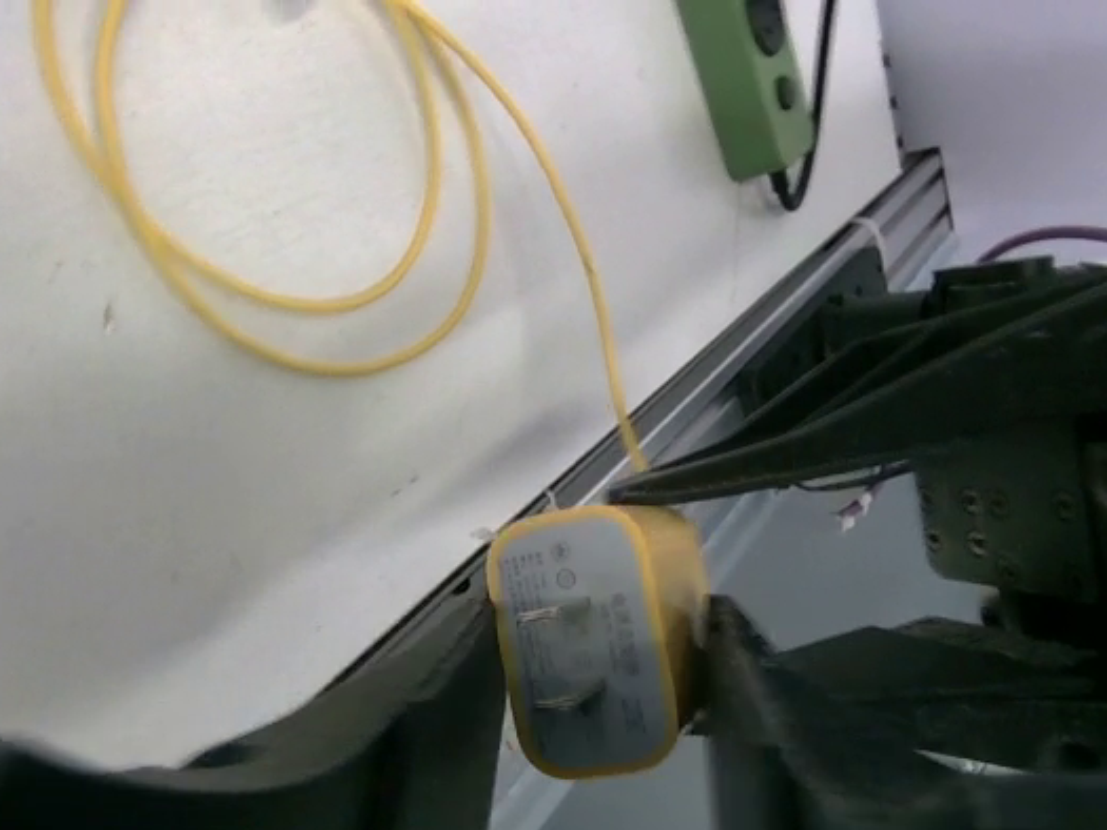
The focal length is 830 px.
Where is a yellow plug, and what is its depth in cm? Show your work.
Pixel: (597, 588)
Endpoints: (583, 508), (633, 769)
Size in the image = sqrt((633 - 583)^2 + (769 - 508)^2) = 266 px
Actual size: about 4.1 cm
Distance = focal length * actual size / size in the image = 830 * 4.1 / 266 = 12.8 cm
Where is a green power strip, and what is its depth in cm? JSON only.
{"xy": [743, 57], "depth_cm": 36.2}
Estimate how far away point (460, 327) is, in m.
0.267
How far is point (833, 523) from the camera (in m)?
0.503
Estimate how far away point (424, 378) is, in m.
0.257
